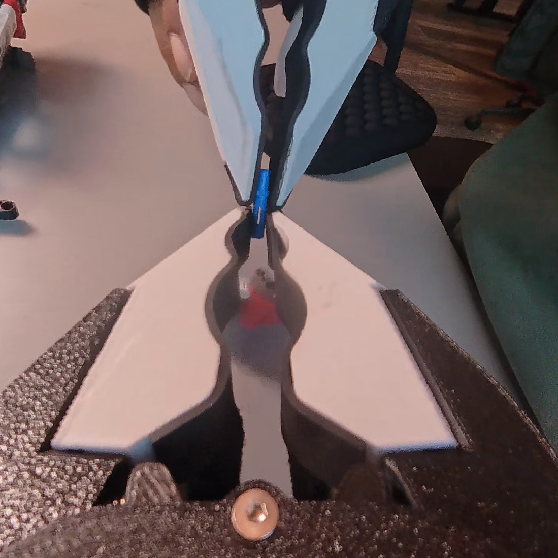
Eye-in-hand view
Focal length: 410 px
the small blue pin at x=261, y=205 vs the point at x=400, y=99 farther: The point at x=400, y=99
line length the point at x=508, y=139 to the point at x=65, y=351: 30.1 centimeters
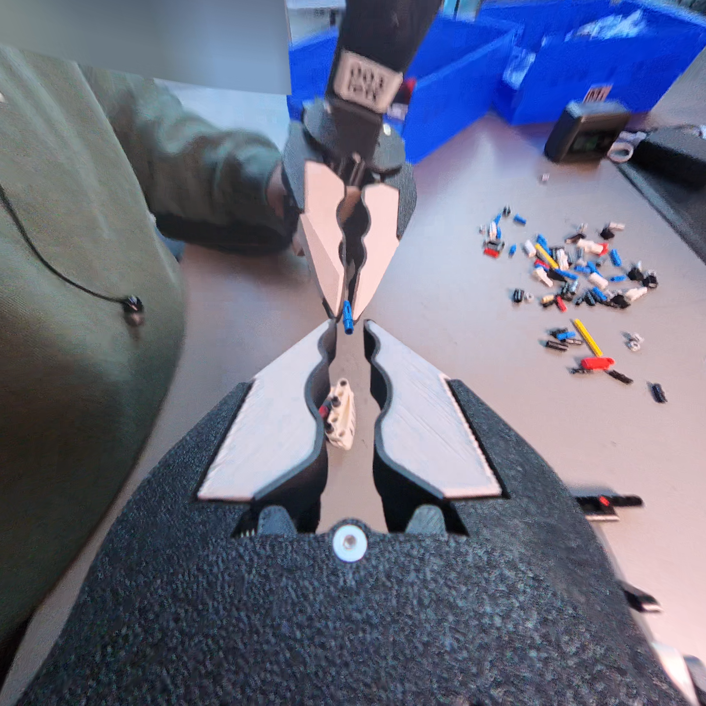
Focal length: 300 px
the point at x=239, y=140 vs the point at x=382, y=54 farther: The point at x=239, y=140
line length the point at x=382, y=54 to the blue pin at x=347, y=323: 15.8 centimeters
